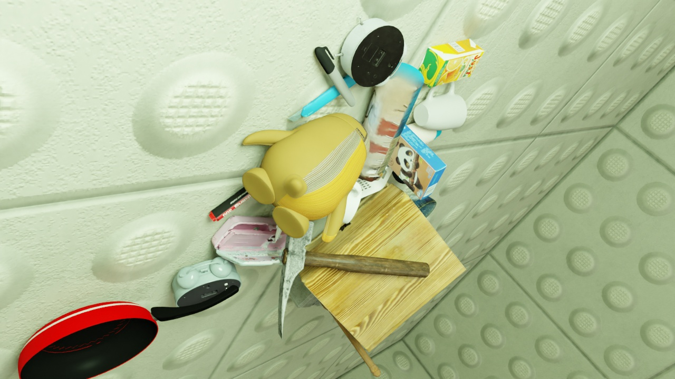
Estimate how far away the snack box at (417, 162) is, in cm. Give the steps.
Opposite edges: (407, 125), (421, 198)
True span parallel to the image plane ≈ 14.2 cm
Span in the image = √((421 - 407)² + (198 - 125)²) = 74 px
Focal length ≈ 480 px
Depth = focal length × true span / span in the image = 480 × 14.2 / 74 = 92.1 cm
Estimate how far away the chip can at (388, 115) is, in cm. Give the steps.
Opposite edges: (411, 65), (361, 177)
True span parallel to the image plane ≈ 21.9 cm
Span in the image = √((411 - 361)² + (177 - 65)²) = 123 px
Depth = focal length × true span / span in the image = 480 × 21.9 / 123 = 85.5 cm
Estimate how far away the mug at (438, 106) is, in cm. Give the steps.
Opposite edges: (413, 110), (467, 110)
True span parallel to the image plane ≈ 10.6 cm
Span in the image = 467 - 413 = 54 px
Depth = focal length × true span / span in the image = 480 × 10.6 / 54 = 94.2 cm
